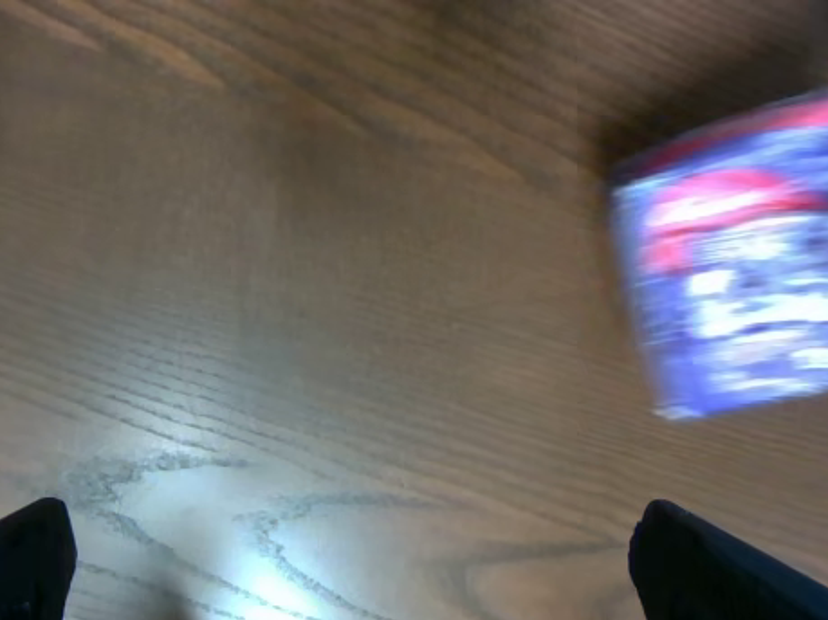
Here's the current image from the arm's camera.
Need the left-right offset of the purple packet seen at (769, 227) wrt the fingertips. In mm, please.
189 millimetres right to line up with the purple packet seen at (769, 227).
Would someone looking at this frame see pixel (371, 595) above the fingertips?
No.
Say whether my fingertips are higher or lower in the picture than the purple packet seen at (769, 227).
The fingertips are lower in the picture.
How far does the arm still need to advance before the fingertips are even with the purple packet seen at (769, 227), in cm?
The purple packet seen at (769, 227): 18.4 centimetres.
